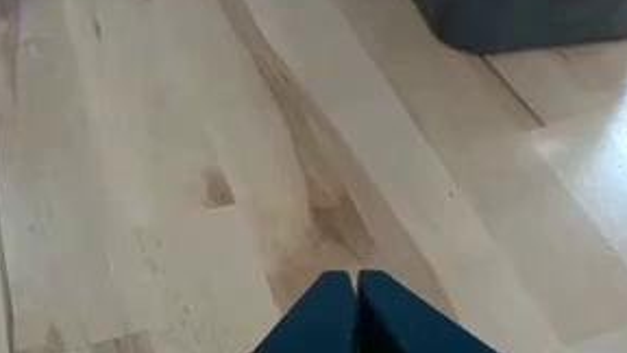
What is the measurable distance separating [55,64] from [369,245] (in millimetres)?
167

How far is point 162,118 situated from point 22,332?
10.9 centimetres

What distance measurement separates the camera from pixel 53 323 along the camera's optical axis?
9.17 inches

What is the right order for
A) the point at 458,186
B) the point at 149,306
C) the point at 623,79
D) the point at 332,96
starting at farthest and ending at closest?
1. the point at 623,79
2. the point at 332,96
3. the point at 458,186
4. the point at 149,306

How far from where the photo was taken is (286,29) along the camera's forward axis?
13.89 inches

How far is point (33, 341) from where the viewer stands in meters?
0.228

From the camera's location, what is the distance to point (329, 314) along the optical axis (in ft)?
0.287

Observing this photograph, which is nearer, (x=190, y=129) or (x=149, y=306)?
(x=149, y=306)

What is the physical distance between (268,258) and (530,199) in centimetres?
11.0

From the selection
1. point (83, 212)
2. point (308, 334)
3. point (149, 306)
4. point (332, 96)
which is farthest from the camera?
point (332, 96)

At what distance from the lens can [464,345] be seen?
79mm

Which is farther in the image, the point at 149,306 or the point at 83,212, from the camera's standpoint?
the point at 83,212

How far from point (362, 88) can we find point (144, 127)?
100 mm

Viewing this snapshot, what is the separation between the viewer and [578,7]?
33.8 cm

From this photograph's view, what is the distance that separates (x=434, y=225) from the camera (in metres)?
0.275

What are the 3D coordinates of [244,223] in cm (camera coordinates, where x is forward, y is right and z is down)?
(26.8, -2.6, 1.8)

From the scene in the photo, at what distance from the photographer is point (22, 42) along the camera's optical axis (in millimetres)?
330

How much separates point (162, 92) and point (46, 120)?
0.165ft

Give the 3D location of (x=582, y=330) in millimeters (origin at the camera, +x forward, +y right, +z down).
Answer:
(249, 94, 54)

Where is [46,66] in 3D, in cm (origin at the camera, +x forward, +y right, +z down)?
(31.9, -12.1, -5.0)

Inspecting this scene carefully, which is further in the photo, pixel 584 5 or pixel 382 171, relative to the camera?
pixel 584 5

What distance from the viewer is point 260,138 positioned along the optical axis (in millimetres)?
300

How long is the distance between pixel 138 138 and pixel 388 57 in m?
0.127
